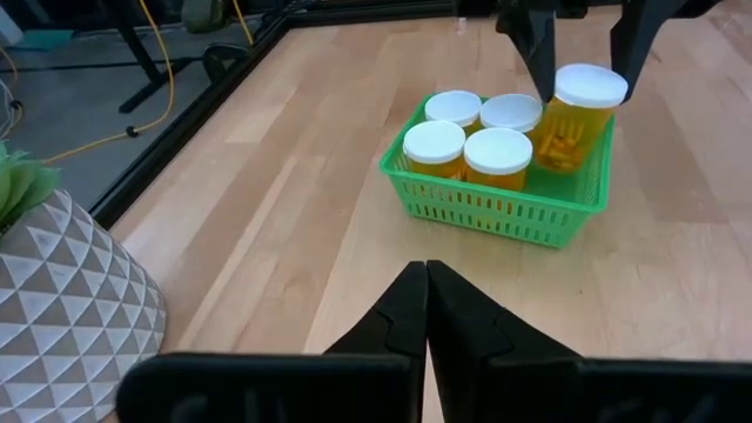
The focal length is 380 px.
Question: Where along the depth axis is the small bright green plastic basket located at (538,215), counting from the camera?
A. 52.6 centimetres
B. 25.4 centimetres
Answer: B. 25.4 centimetres

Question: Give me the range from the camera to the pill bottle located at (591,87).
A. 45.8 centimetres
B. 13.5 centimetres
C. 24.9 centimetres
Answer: C. 24.9 centimetres

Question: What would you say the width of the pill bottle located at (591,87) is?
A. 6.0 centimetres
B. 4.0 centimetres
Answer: B. 4.0 centimetres

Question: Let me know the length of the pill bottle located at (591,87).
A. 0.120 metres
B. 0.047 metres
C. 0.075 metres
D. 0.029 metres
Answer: C. 0.075 metres

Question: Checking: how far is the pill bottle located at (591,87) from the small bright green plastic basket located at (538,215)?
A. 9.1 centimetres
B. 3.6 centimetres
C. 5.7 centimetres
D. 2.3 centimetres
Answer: A. 9.1 centimetres

